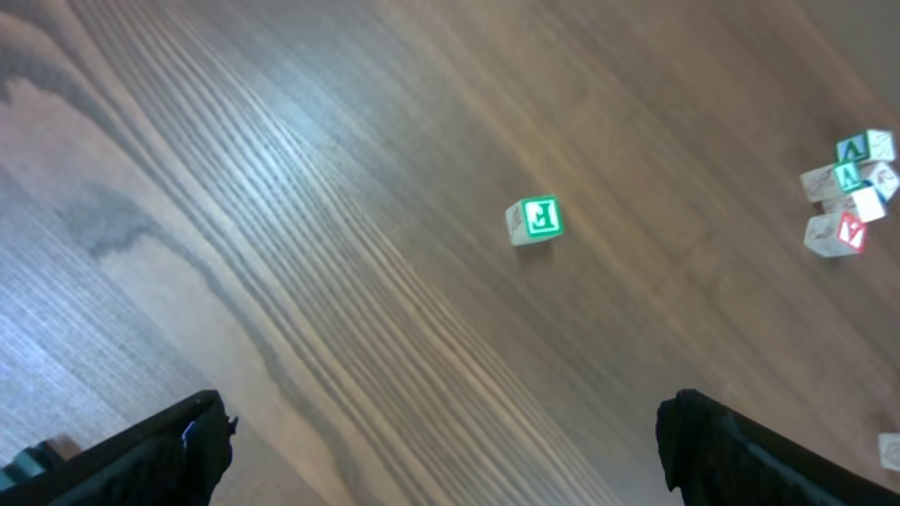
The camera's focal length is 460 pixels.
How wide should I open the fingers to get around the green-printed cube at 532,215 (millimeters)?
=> 39
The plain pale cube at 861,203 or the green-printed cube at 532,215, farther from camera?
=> plain pale cube
